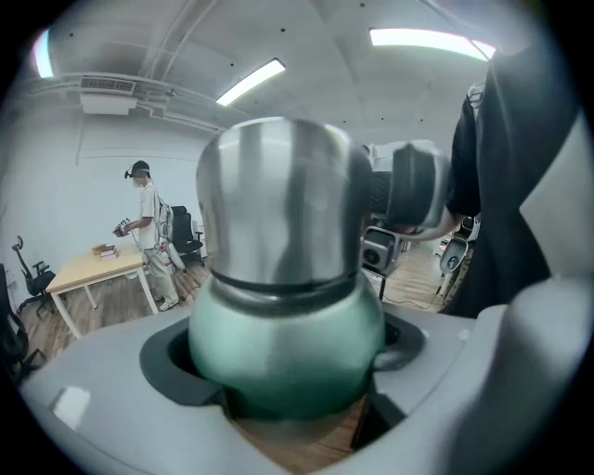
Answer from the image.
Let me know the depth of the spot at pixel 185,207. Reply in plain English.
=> 2.57 meters, roughly.
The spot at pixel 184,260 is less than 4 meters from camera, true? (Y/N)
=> Y
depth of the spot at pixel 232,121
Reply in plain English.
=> Roughly 2.74 meters from the viewpoint.
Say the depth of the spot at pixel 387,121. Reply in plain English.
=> It's about 2.80 meters away.
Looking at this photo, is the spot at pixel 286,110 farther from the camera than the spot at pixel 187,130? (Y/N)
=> Y
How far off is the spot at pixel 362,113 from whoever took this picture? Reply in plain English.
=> Roughly 2.77 meters from the viewpoint.
